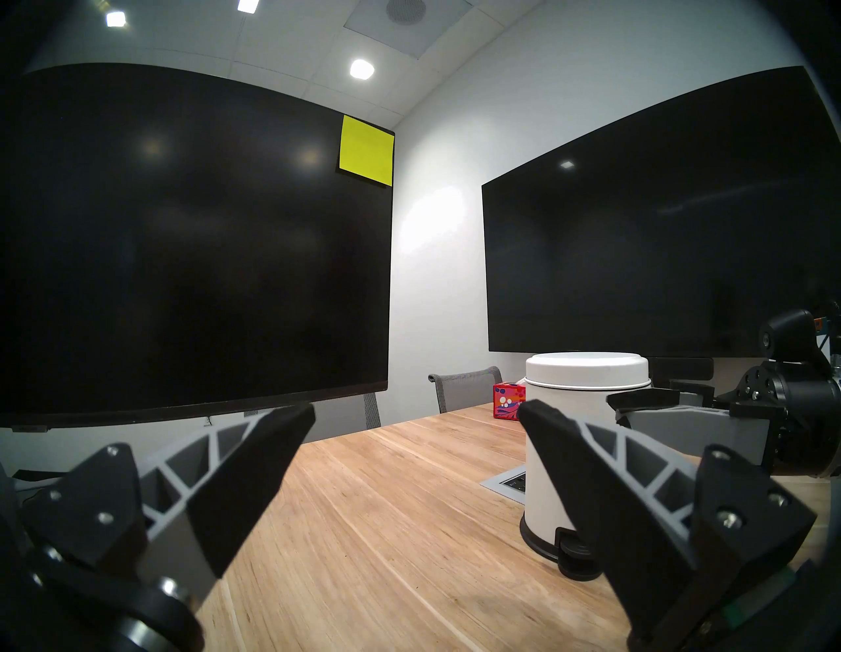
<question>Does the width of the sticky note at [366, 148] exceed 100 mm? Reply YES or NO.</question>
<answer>NO.</answer>
